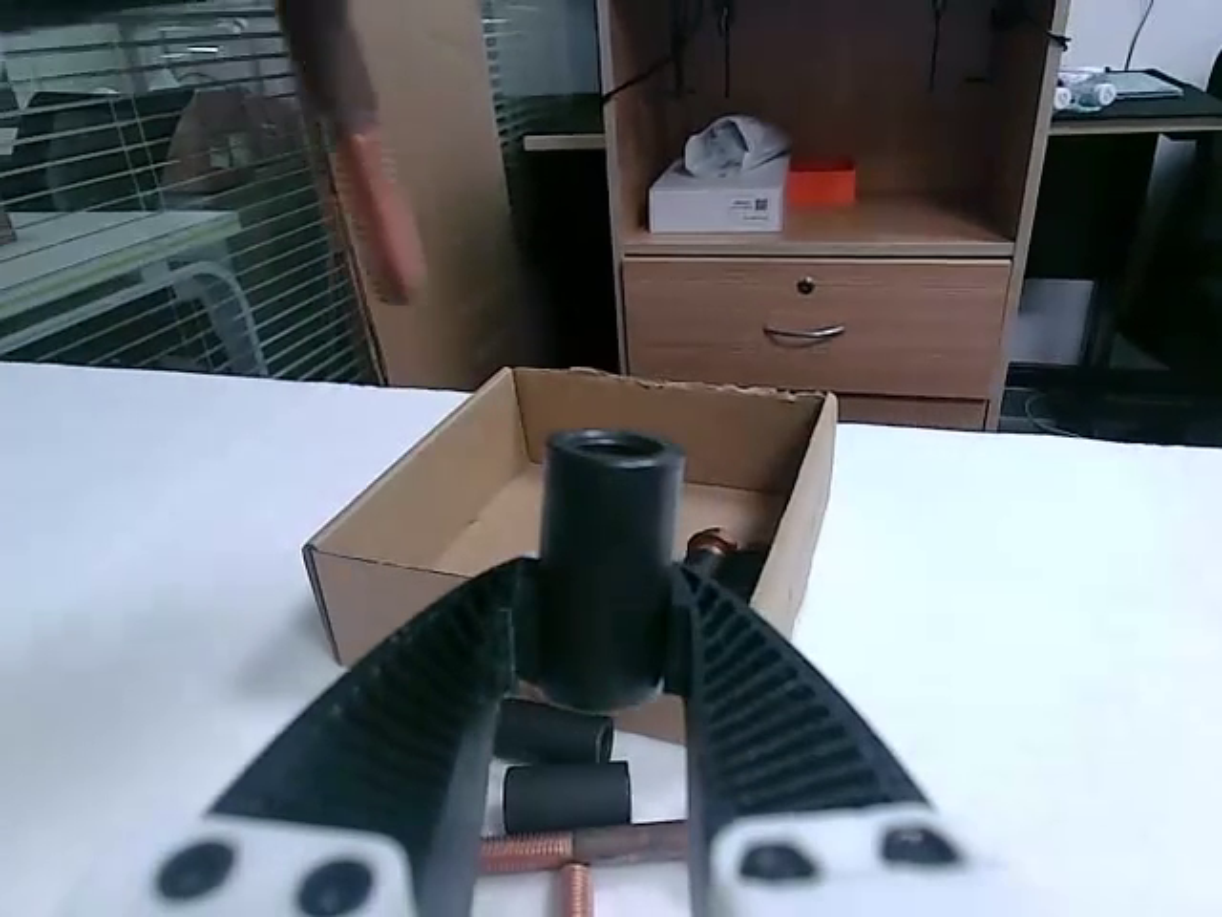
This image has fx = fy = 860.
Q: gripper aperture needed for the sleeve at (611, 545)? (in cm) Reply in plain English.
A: Side to side, the width of the sleeve at (611, 545) is about 1.9 centimetres.
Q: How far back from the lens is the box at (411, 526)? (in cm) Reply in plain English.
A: Along the camera's viewing axis, the box at (411, 526) is 33.8 centimetres out.
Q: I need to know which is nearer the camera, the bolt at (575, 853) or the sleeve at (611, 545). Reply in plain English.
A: Looking at the bolt at (575, 853) and the sleeve at (611, 545), what sits nearer the lens is the sleeve.
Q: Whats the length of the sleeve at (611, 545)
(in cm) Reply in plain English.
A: Measured end to end, the sleeve at (611, 545) is approximately 4.0 centimetres.
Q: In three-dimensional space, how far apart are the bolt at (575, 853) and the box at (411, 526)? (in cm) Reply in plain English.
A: A string stretched from the bolt at (575, 853) to the box at (411, 526) would measure 15.3 centimetres.
